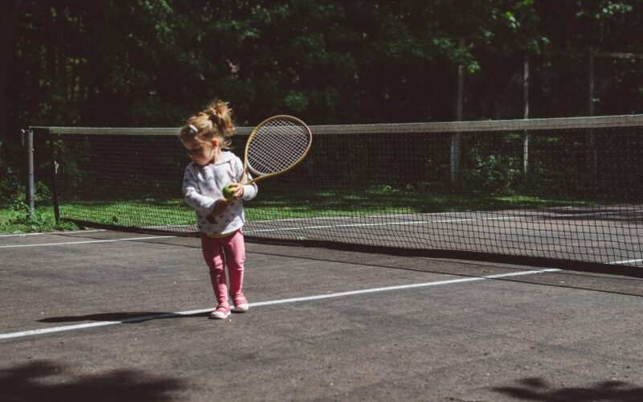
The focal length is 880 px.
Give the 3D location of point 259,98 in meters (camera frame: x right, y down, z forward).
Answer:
(-1.69, -2.78, 23.81)

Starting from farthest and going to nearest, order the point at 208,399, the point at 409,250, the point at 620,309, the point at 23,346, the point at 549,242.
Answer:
the point at 549,242 > the point at 409,250 > the point at 620,309 > the point at 23,346 > the point at 208,399

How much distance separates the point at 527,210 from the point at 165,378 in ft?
47.3

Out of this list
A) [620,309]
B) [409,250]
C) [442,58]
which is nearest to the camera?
[620,309]

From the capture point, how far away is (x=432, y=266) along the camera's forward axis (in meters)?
9.33

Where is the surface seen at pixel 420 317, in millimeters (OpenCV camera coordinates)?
(739, 870, 6523)

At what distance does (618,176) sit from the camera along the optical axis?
24297 mm

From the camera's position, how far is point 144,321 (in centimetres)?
643

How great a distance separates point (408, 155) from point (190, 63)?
6.06 m

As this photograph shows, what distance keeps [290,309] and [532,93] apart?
19593 millimetres

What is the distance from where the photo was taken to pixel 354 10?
80.9 ft

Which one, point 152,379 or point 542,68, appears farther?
point 542,68

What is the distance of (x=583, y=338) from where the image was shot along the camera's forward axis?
5824mm

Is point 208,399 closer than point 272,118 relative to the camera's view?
Yes

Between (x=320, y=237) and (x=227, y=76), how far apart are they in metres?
12.2

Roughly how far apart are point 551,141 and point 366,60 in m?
5.49

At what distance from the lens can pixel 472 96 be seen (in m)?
24.6

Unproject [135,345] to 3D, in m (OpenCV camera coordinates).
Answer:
(-1.20, 0.93, 5.63)

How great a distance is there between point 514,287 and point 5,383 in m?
4.76

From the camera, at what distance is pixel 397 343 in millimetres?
5668

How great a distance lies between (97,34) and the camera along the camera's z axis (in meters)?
22.4

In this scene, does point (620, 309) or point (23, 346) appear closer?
point (23, 346)

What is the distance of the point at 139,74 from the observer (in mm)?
22781
